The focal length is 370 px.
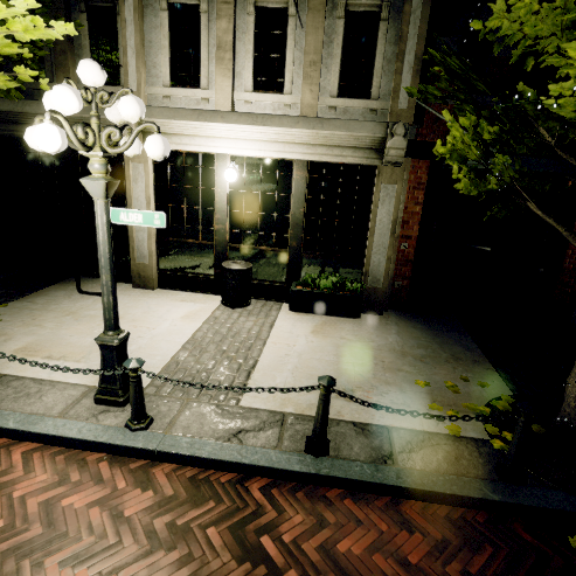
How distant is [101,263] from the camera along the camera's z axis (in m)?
4.11

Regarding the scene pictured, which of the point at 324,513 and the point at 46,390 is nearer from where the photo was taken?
the point at 324,513

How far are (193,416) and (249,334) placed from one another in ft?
7.48

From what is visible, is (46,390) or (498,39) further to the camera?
(498,39)

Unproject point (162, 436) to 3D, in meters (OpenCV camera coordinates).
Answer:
(-1.34, 1.59, 4.11)

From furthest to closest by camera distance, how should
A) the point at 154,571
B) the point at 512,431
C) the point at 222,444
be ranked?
the point at 512,431, the point at 222,444, the point at 154,571

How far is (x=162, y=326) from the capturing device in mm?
6679

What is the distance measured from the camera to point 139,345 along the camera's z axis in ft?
19.7

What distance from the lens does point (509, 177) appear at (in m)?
4.37

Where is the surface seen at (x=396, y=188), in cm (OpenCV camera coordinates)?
(206, -189, 698)

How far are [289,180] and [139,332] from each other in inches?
156

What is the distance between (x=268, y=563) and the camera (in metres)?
3.05

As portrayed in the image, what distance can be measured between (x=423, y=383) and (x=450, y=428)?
94 centimetres

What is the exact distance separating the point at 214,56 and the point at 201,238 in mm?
3476

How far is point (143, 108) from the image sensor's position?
359cm

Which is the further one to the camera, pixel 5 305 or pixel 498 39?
pixel 5 305

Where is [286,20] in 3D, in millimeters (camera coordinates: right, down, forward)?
(-16, -4778, 6556)

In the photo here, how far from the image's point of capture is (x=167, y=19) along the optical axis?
22.3ft

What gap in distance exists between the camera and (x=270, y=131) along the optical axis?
679cm

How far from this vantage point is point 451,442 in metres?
4.28

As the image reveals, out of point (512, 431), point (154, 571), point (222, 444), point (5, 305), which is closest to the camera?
point (154, 571)

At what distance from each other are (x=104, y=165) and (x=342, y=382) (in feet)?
13.1

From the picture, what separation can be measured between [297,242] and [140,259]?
11.4 feet
